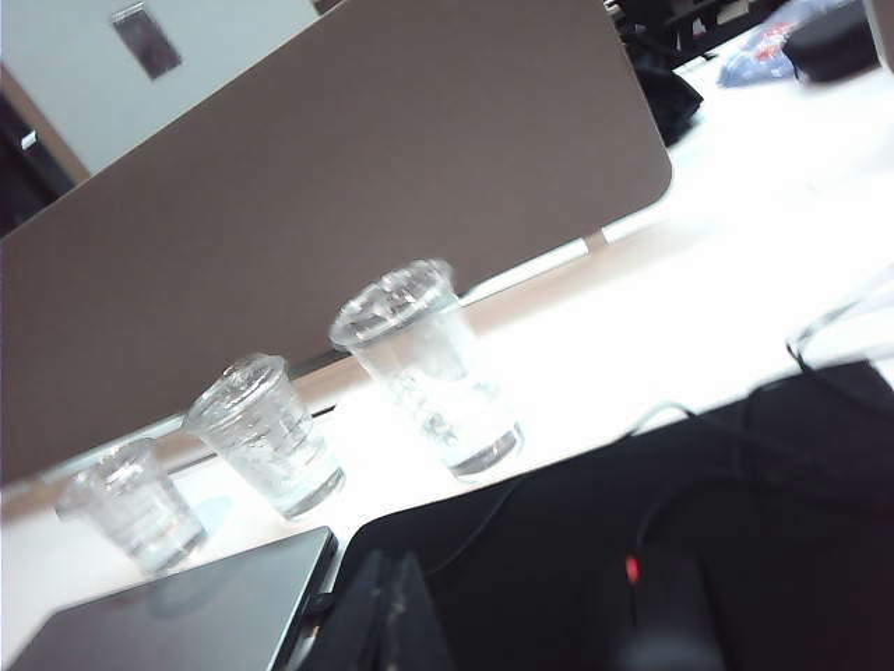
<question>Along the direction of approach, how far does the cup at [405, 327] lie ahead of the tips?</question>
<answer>27.6 cm</answer>
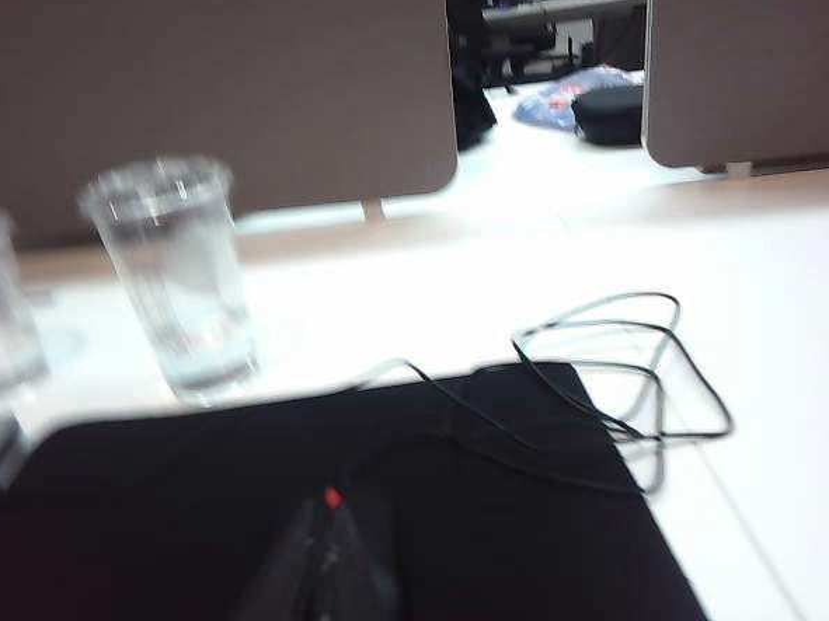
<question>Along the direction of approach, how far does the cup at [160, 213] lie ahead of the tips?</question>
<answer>27.4 cm</answer>
